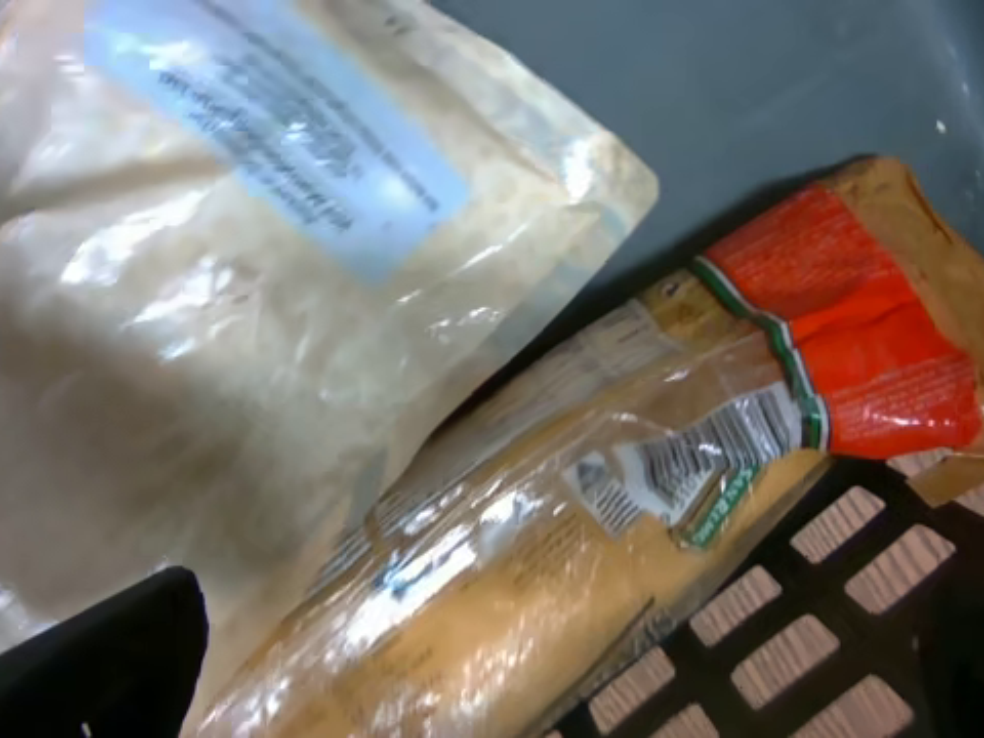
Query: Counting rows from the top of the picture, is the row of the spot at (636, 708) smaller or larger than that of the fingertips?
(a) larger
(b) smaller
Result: a
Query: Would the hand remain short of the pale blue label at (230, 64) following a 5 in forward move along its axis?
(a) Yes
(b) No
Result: b
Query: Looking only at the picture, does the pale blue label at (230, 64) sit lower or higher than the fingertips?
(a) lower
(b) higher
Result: b
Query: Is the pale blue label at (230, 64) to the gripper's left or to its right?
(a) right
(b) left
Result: b
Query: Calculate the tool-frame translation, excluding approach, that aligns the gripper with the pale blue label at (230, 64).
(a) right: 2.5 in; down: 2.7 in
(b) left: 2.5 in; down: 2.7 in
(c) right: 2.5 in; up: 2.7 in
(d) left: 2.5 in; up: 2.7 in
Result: d
